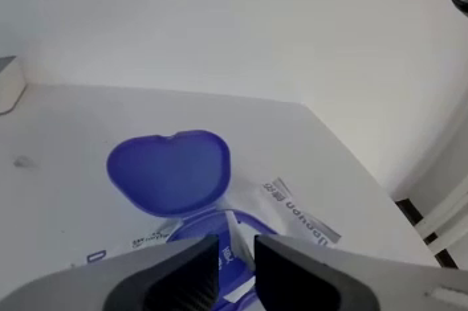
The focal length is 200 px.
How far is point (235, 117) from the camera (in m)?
0.363
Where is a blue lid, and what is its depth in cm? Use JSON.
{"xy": [174, 176], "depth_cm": 15.7}
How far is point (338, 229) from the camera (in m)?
0.194
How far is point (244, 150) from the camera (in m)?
0.288
